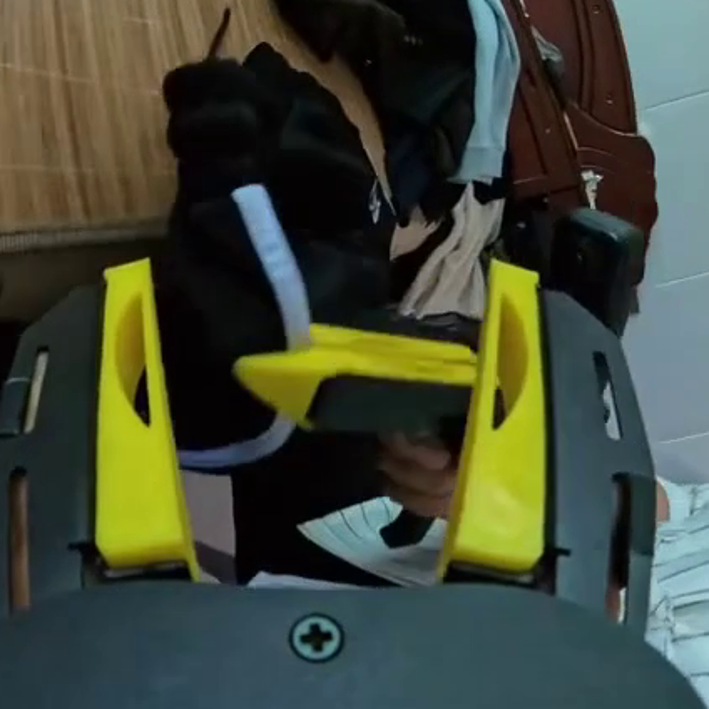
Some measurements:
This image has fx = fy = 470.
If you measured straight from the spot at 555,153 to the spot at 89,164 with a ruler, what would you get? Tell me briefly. approx 4.9 feet
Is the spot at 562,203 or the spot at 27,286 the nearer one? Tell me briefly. The spot at 27,286 is the nearer one.
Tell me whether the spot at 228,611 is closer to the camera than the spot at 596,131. Yes.
